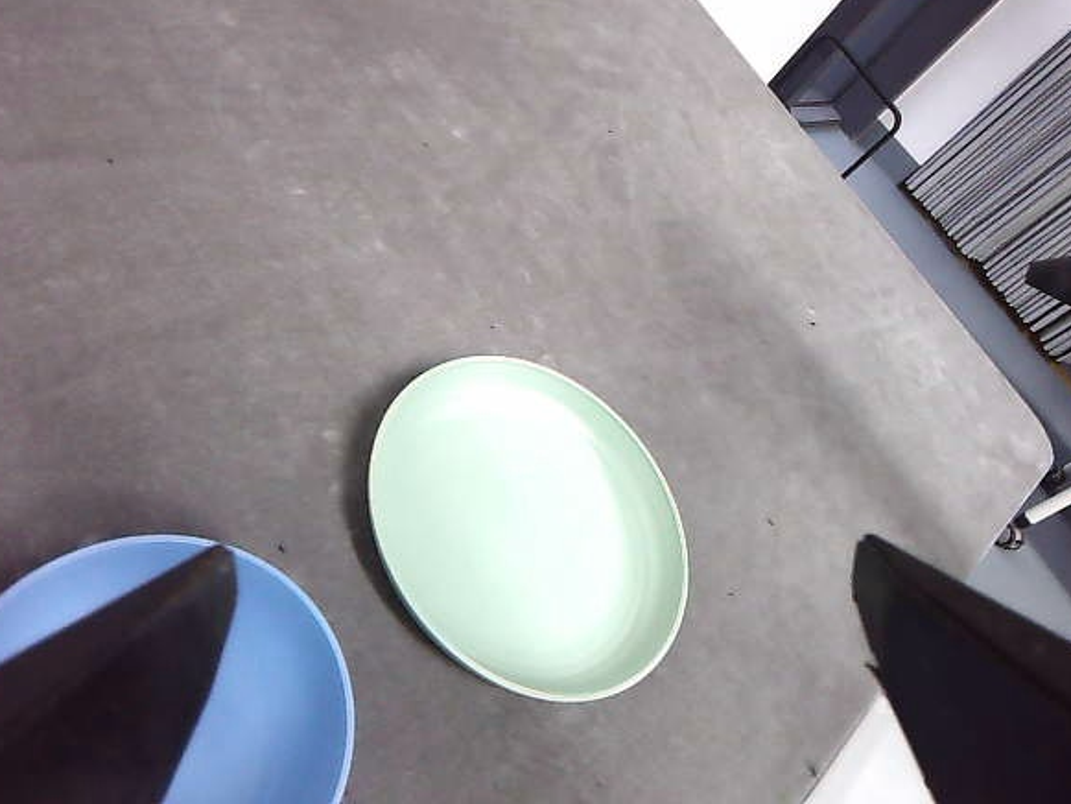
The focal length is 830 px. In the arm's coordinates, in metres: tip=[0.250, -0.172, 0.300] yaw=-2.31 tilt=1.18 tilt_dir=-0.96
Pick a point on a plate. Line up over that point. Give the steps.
Plate: at (529, 524)
Spot straight below the gripper: below the picture
Error right in the picture: about 0.127 m
Error up in the picture: about 0.196 m
Picture right, in the arm's axes = (cos(yaw), sin(yaw)) = (cos(-2.31), sin(-2.31)) = (-0.674, -0.739)
Picture up, in the arm's axes = (-sin(yaw), cos(yaw)) = (0.739, -0.674)
Move = error right * picture right + error up * picture up = 0.127 * (-0.674, -0.739) + 0.196 * (0.739, -0.674) = (0.059, -0.226) m
Target = tip + move = (0.250, -0.172) + (0.059, -0.226) = (0.309, -0.398) m
Length of the move = sqrt(0.059^2 + (-0.226)^2) = 0.234 m
Lined up before moving (within 0.02 m)? 0.234 >= 0.02, so no
